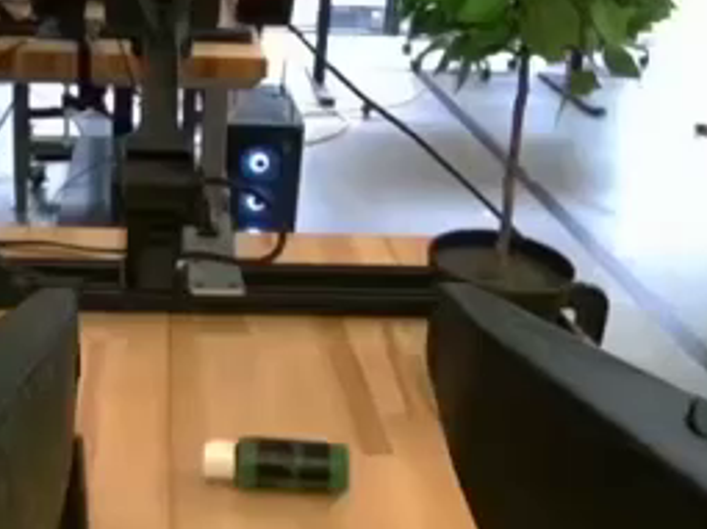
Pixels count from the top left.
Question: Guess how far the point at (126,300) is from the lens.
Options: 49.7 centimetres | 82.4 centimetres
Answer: 82.4 centimetres

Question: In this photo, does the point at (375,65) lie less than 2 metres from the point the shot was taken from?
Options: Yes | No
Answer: No

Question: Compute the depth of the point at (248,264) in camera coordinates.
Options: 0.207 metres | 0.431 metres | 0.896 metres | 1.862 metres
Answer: 0.896 metres

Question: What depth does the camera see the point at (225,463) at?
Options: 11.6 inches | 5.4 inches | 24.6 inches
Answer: 24.6 inches

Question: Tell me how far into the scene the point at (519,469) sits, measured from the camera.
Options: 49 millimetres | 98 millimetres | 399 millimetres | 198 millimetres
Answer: 98 millimetres

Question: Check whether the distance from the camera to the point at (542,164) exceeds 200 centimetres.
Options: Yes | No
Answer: Yes

